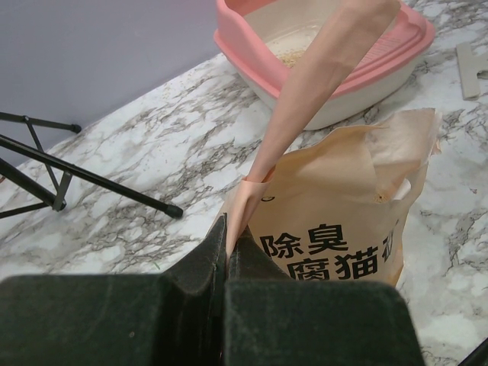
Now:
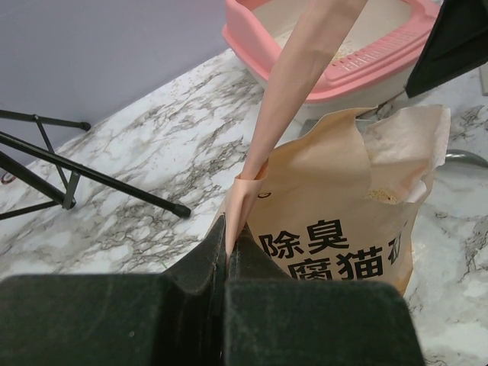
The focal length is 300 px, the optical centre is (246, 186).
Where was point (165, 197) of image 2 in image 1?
[158, 197]
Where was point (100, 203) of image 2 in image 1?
[91, 205]
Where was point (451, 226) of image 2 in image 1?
[435, 223]
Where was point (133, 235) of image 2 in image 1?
[124, 236]
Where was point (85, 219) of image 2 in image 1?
[76, 220]
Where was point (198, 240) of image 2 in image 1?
[191, 240]
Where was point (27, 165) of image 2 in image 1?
[18, 166]
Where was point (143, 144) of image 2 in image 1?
[135, 146]
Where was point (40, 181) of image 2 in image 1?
[30, 183]
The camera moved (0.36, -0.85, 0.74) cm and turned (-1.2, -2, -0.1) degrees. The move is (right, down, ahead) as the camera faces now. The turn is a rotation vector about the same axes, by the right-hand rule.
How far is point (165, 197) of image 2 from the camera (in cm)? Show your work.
In image 1: (158, 197)
Lens distortion: small
With the camera's turn undone = (158, 197) rotated by (1.2, 2, 0.1) degrees = (169, 190)
Shift in y = 190 − 197 = -7 px, too small to triangulate
Estimated depth ≈ 48.5 cm
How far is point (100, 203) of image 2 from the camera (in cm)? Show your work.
In image 1: (91, 205)
Lens distortion: small
With the camera's turn undone = (91, 205) rotated by (1.2, 2, 0.1) degrees = (104, 198)
Shift in y = 198 − 203 = -5 px, too small to triangulate
Estimated depth ≈ 51.5 cm
